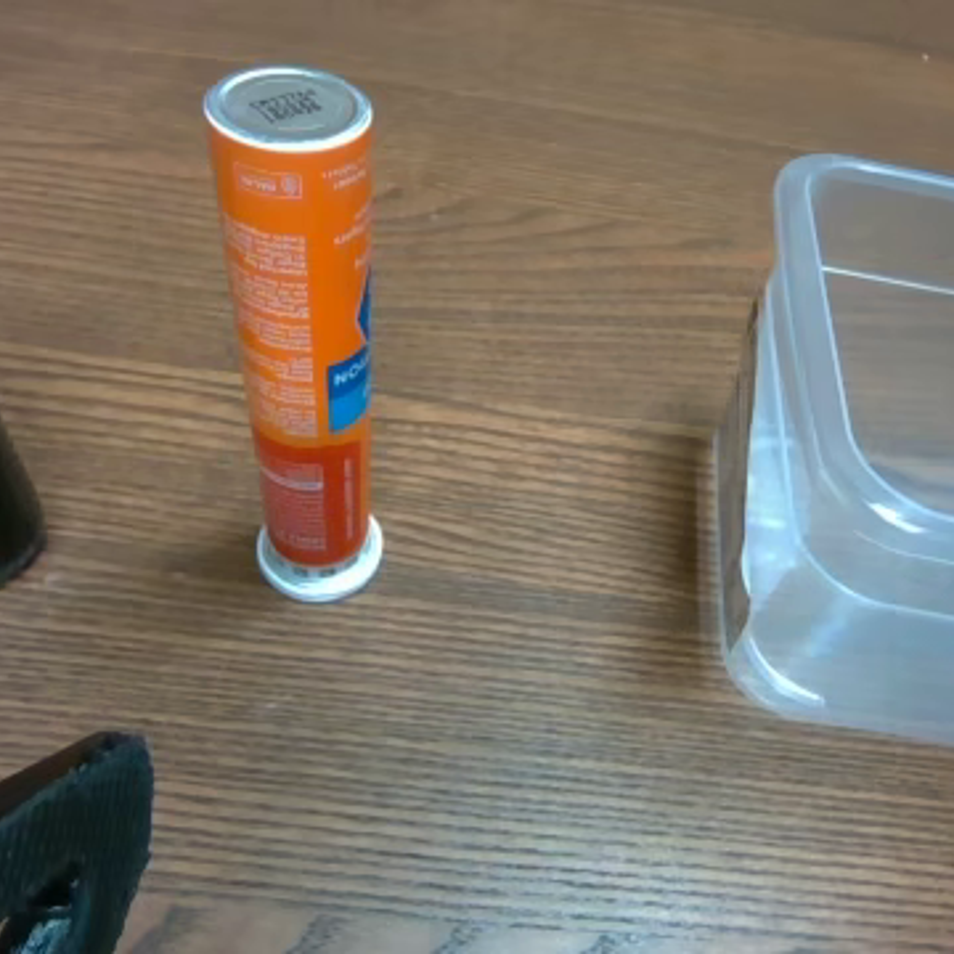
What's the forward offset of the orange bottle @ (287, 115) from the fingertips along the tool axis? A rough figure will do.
8 cm
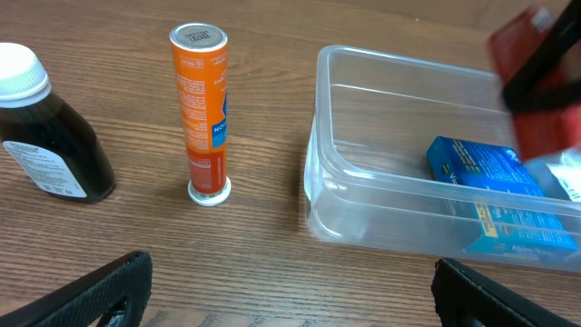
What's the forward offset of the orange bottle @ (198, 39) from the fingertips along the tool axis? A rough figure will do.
8 cm
